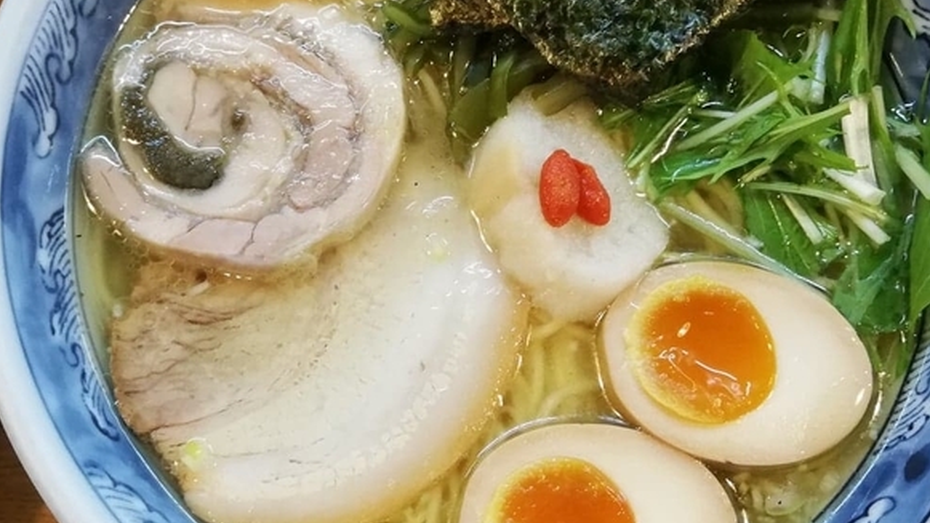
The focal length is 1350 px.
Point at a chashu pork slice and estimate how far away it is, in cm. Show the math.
Position in the image: (325, 368)
Opposite edges: (157, 447), (508, 283)
Apparent span = √((508 − 157)² + (447 − 283)²) = 387 px
Actual span ≈ 8.3 cm
Depth = focal length × actual span ÷ apparent span = 1350 × 8.3 ÷ 387 = 29.0 cm
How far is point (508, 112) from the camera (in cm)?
29.8
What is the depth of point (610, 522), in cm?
26.6
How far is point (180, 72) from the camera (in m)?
0.303
